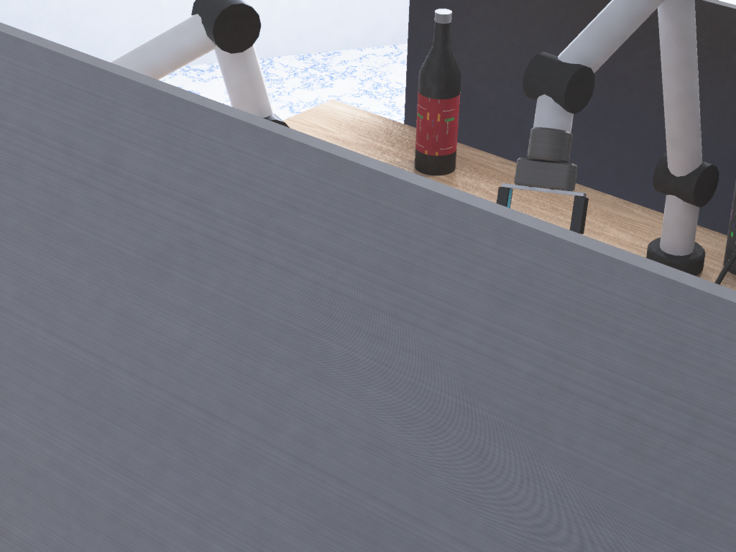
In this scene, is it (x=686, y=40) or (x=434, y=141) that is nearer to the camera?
(x=686, y=40)

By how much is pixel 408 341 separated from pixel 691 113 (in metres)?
1.002

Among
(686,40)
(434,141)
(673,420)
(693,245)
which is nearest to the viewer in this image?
(673,420)

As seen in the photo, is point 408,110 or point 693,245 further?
point 408,110

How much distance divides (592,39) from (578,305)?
924mm

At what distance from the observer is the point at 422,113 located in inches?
117.94

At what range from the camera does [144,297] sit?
1998 mm

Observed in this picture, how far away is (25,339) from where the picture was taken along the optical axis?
219.7 centimetres

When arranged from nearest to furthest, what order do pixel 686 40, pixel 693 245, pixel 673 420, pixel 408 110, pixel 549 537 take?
1. pixel 673 420
2. pixel 549 537
3. pixel 686 40
4. pixel 693 245
5. pixel 408 110

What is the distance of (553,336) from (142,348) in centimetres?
63.1

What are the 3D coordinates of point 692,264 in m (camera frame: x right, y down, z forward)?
(0.528, -0.019, 2.700)

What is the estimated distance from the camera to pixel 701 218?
10.463ft

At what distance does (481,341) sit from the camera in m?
1.665

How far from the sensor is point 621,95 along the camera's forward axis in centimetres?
320.9

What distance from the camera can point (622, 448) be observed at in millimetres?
1595

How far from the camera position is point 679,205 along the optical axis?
2.669 meters

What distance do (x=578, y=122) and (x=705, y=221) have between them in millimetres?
324

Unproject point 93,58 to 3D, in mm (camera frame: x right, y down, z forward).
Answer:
(-319, -252, 1925)

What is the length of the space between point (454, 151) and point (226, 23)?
64.7 cm

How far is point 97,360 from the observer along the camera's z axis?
210.7 cm

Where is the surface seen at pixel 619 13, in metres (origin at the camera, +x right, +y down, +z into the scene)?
(0.364, -0.380, 2.402)

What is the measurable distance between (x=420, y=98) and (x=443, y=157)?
11.8 cm

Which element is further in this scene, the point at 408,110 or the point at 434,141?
the point at 408,110
